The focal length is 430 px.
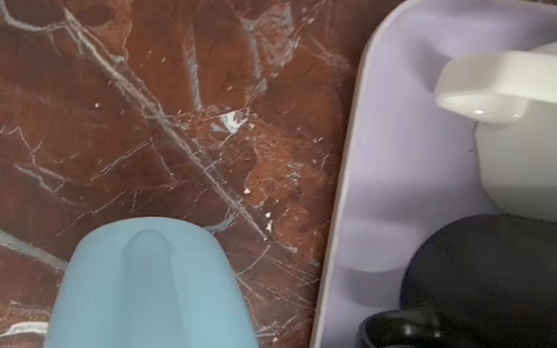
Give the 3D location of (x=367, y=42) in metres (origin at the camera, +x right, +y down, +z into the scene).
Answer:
(0.038, -0.057, 0.234)

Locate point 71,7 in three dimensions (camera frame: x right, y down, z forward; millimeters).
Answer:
(-96, -73, 193)

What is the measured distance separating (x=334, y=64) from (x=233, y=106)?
0.171ft

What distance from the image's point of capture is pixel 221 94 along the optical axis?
0.21 metres

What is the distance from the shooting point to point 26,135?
18.9cm

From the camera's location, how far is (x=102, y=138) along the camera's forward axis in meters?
0.20

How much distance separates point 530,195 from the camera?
0.742ft

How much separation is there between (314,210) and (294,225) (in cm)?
1.2

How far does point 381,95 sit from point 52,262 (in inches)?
6.99

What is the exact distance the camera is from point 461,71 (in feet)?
0.68

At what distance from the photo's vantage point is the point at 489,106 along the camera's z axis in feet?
0.72

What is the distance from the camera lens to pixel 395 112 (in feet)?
0.77

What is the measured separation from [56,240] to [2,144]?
5.0cm

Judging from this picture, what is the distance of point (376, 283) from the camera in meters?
0.24

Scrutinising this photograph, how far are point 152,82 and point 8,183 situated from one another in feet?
0.28

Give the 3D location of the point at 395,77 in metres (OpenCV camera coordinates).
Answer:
(0.051, -0.041, 0.234)

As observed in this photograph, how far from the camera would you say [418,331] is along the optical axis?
210 millimetres

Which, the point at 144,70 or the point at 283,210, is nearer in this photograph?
the point at 144,70

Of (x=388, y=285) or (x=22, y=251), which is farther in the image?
(x=388, y=285)

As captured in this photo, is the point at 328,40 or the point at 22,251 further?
the point at 328,40

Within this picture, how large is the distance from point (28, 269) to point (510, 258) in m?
0.21
